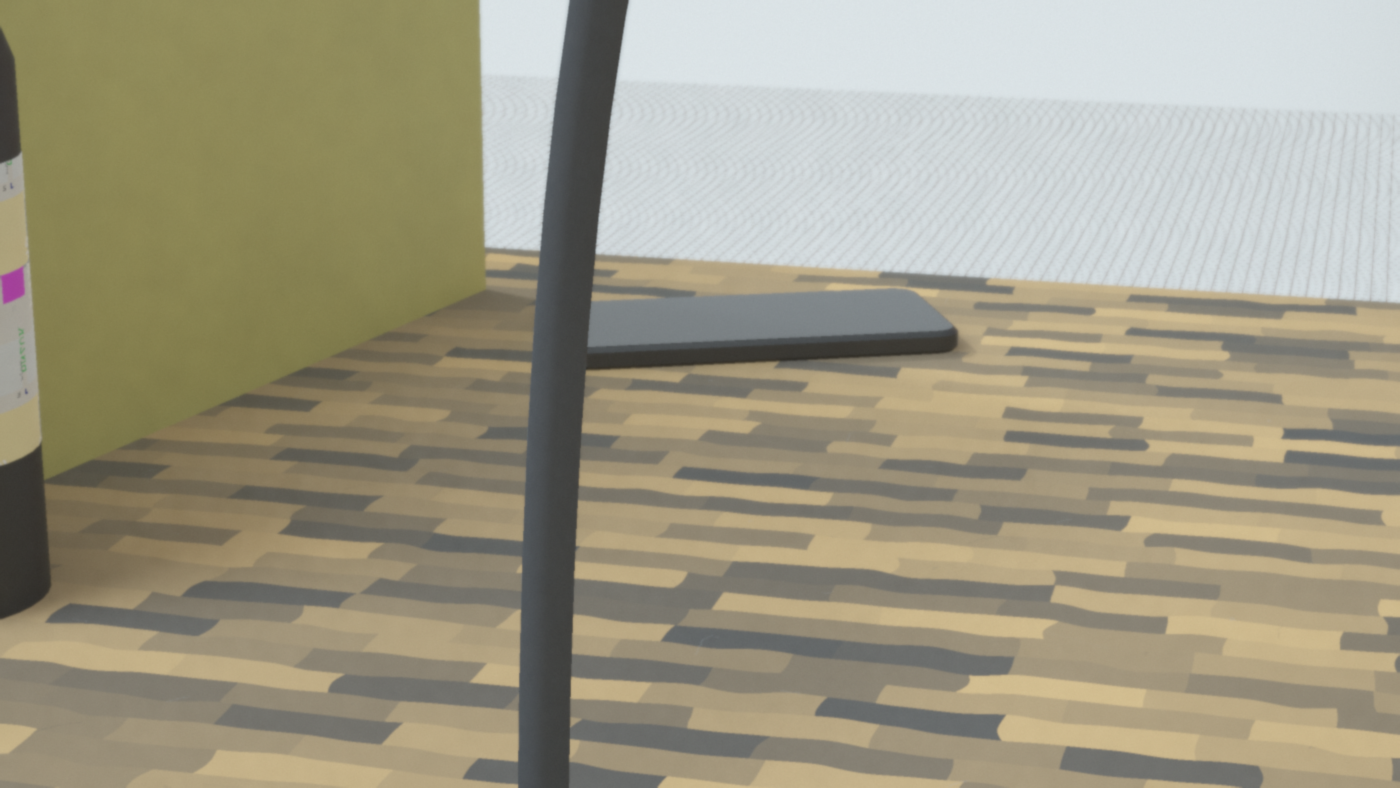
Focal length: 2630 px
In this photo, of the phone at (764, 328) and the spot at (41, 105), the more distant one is the phone at (764, 328).
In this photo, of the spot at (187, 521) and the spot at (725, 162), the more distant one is the spot at (725, 162).
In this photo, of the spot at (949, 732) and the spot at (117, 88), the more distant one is the spot at (117, 88).
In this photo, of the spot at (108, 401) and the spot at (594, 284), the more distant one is the spot at (594, 284).
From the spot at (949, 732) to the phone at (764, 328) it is 337 mm.
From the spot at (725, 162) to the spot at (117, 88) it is 3857 mm.
